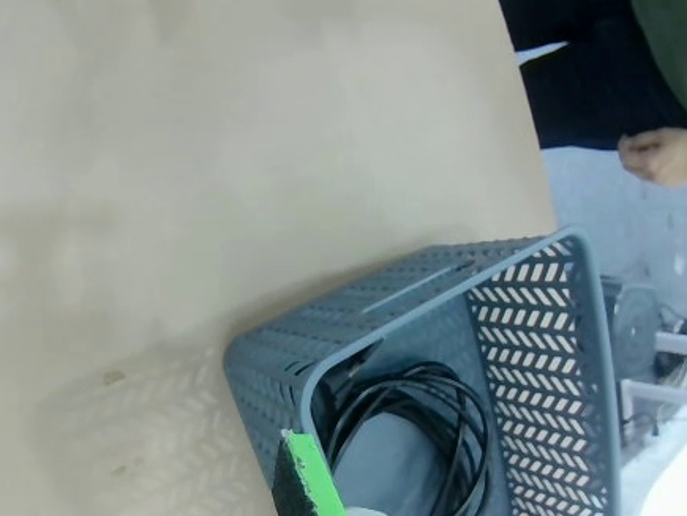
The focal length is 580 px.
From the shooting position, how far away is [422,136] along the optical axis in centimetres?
35.3

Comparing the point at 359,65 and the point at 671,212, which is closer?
the point at 359,65

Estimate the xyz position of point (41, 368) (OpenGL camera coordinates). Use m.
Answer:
(-0.182, -0.066, -0.312)

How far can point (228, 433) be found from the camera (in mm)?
330

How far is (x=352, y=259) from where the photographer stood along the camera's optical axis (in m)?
0.34

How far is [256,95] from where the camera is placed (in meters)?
0.34

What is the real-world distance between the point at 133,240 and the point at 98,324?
0.182ft

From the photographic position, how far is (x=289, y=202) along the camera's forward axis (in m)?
0.34

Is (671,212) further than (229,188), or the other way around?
(671,212)

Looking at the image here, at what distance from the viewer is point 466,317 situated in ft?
1.32

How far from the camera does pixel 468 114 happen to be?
0.36 m

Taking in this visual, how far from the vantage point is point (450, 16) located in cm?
36.0

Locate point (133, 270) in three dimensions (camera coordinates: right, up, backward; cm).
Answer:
(-12.5, -0.7, -32.9)

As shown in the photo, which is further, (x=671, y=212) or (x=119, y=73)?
(x=671, y=212)

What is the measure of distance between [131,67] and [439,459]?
33.8 centimetres

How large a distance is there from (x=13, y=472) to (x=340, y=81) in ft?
1.05

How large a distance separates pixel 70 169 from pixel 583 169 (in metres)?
1.67
